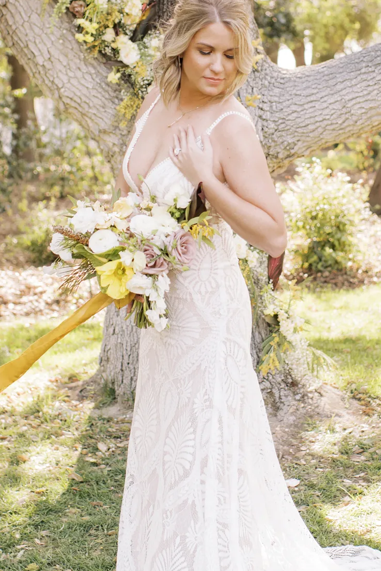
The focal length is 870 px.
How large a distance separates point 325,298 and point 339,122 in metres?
3.91

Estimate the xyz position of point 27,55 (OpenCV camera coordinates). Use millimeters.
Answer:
(-1022, -1438, 5351)

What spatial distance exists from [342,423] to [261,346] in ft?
2.39

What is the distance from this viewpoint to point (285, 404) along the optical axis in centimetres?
589

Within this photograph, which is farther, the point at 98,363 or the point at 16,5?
the point at 98,363

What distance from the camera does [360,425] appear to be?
18.7 ft

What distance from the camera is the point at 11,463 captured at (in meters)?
5.36

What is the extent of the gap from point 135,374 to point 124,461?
0.75 meters

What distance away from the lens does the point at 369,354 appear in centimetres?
700

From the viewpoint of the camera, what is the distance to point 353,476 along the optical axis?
5016 millimetres

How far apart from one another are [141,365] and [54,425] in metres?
2.38

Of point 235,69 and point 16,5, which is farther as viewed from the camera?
point 16,5

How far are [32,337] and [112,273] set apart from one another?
489 centimetres

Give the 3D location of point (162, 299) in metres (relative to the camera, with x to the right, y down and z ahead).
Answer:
(-0.10, 0.05, 3.13)

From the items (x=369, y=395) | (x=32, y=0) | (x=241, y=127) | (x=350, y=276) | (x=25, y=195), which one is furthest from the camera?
(x=25, y=195)

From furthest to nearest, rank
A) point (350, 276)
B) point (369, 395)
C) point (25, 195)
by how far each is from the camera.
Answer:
point (25, 195) → point (350, 276) → point (369, 395)

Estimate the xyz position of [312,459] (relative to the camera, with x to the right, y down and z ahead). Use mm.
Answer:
(720, 1010, 5267)

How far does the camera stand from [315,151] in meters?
5.69

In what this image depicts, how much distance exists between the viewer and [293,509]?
3.62 m

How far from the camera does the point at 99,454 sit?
5.40m

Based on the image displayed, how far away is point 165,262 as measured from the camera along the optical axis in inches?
125

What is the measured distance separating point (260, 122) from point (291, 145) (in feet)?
0.81

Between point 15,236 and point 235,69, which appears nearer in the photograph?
point 235,69
